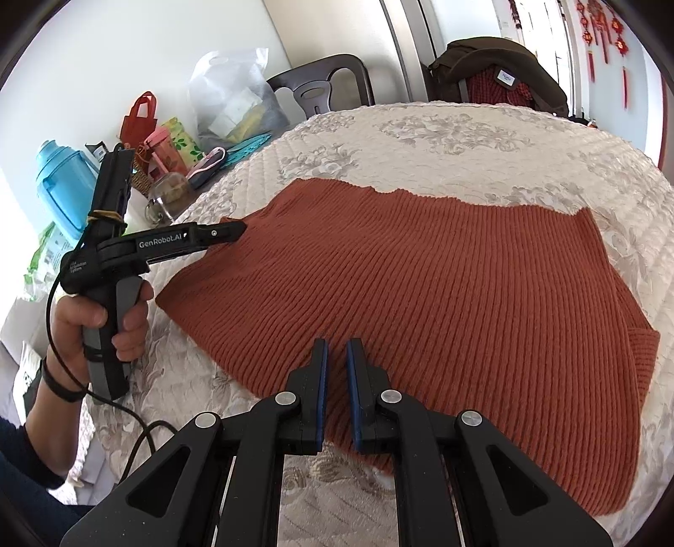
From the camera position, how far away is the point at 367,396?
81 millimetres

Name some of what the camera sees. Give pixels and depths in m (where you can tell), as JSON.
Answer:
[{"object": "glass jar", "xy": [169, 198]}, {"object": "blue jug", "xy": [63, 185]}, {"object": "rust-orange ribbed knit garment", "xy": [442, 286], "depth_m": 0.139}]

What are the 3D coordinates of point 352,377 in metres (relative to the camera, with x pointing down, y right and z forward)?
(0.036, 0.007, 0.094)

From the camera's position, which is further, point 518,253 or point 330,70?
point 330,70

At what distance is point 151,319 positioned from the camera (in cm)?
22.1

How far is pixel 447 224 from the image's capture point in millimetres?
175

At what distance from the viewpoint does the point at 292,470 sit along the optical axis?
0.353 ft

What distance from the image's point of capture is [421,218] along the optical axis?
0.187 meters

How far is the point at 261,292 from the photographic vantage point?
17.5 cm

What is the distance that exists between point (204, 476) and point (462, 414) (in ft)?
0.248

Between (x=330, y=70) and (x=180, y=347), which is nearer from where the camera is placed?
(x=180, y=347)

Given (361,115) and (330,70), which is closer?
(361,115)

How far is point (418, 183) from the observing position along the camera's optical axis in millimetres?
242

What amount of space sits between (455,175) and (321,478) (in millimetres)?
283

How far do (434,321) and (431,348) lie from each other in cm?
1.5

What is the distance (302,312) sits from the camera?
0.153m

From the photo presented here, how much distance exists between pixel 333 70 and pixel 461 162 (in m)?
0.679

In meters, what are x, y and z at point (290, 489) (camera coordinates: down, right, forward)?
(0.106, -0.023, 0.101)
